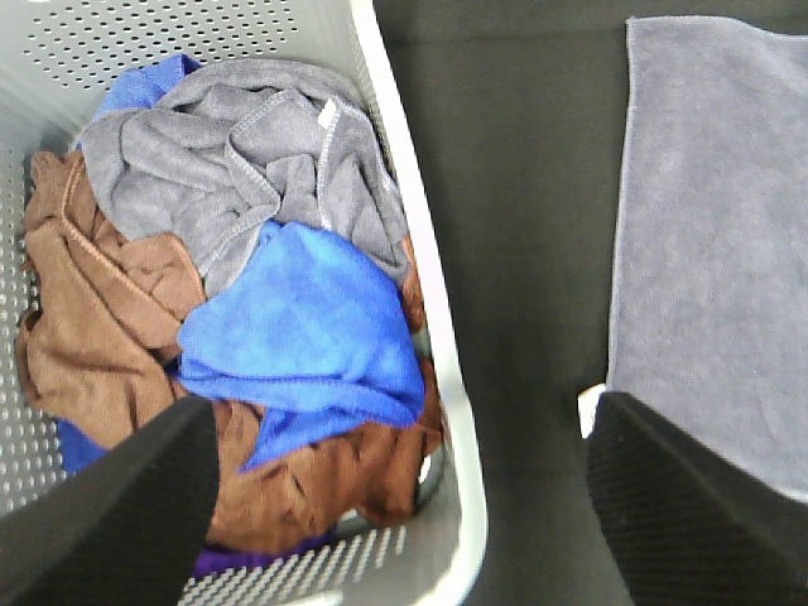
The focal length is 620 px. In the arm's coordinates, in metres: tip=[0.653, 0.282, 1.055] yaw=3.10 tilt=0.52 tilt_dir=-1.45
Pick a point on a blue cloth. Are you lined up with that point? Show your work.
Blue cloth: at (304, 327)
Spot straight below the gripper: (428, 393)
Gap right in the image: about -0.076 m
Gap up in the image: about 0.039 m
Image right, in the arm's axes = (cos(yaw), sin(yaw)) = (cos(3.10), sin(3.10)) = (-0.999, 0.042)
Image up, in the arm's axes = (-sin(yaw), cos(yaw)) = (-0.042, -0.999)
Move = gap right * image right + gap up * image up = -0.076 * (-0.999, 0.042) + 0.039 * (-0.042, -0.999) = (0.074, -0.042) m
Goal = tip + move = (0.653, 0.282) + (0.074, -0.042) = (0.727, 0.240) m
Length of the move = sqrt(0.074^2 + (-0.042)^2) = 0.085 m
Lined up (within 0.02 m)? 0.085 >= 0.02, so no
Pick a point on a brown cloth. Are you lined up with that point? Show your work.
Brown cloth: at (90, 317)
Spot straight below the gripper: (428, 393)
Gap right in the image: about -0.207 m
Gap up in the image: about 0.042 m
Image right, in the arm's axes = (cos(yaw), sin(yaw)) = (cos(3.10), sin(3.10)) = (-0.999, 0.042)
Image up, in the arm's axes = (-sin(yaw), cos(yaw)) = (-0.042, -0.999)
Move = gap right * image right + gap up * image up = -0.207 * (-0.999, 0.042) + 0.042 * (-0.042, -0.999) = (0.205, -0.051) m
Goal = tip + move = (0.653, 0.282) + (0.205, -0.051) = (0.858, 0.231) m
Length of the move = sqrt(0.205^2 + (-0.051)^2) = 0.211 m
Lined up (within 0.02 m)? 0.211 >= 0.02, so no
